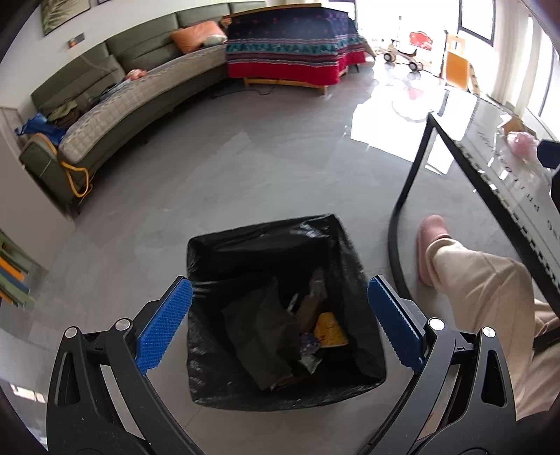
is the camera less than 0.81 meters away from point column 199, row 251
Yes.
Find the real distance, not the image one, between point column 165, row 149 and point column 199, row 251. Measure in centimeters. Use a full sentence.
As the crow flies, point column 165, row 149 to point column 199, row 251 is 98.1 centimeters.
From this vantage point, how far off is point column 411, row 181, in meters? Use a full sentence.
The distance between the lens and point column 411, row 181 is 0.593 meters.
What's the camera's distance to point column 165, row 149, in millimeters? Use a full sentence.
Measured from the camera, point column 165, row 149 is 1102 millimeters away.
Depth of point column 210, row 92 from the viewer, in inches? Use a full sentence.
In camera coordinates, point column 210, row 92 has a depth of 60.9 inches.
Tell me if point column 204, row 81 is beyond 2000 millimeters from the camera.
No.
